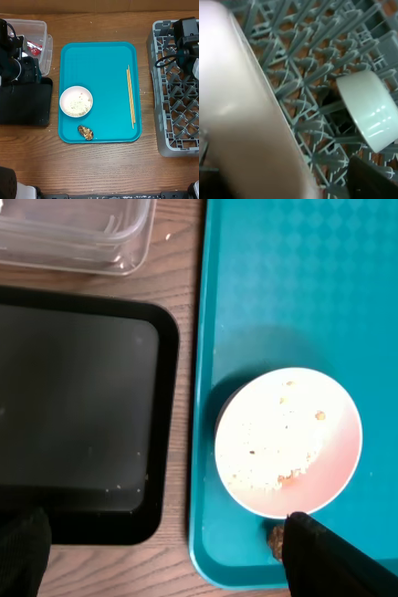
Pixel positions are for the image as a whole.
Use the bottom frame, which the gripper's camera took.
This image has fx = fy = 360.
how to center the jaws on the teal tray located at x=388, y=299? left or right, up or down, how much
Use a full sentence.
For a straight-on approach to the teal tray located at x=388, y=299, shift the end effector 0.200 m to the right and 0.012 m up.
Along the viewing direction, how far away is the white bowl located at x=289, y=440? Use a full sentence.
The camera depth at the white bowl located at x=289, y=440 is 0.310 m.
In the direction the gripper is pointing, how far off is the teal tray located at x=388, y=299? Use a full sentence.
The forward offset of the teal tray located at x=388, y=299 from the gripper's fingertips along the tool axis is 0.259 m.
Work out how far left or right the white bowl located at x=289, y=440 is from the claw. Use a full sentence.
Compared with the fingertips, the white bowl located at x=289, y=440 sits off to the side by 0.105 m to the right.
